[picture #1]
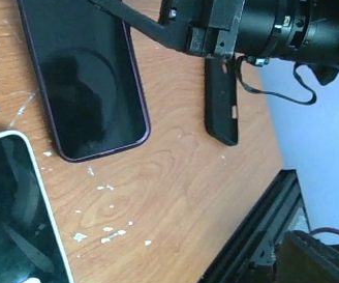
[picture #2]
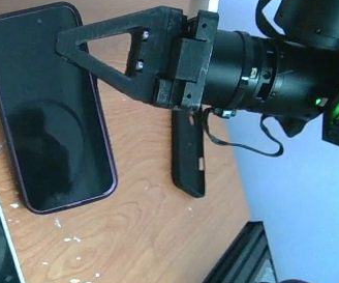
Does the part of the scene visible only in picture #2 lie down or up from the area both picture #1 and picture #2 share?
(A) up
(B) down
A
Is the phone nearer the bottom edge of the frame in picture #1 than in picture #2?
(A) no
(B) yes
A
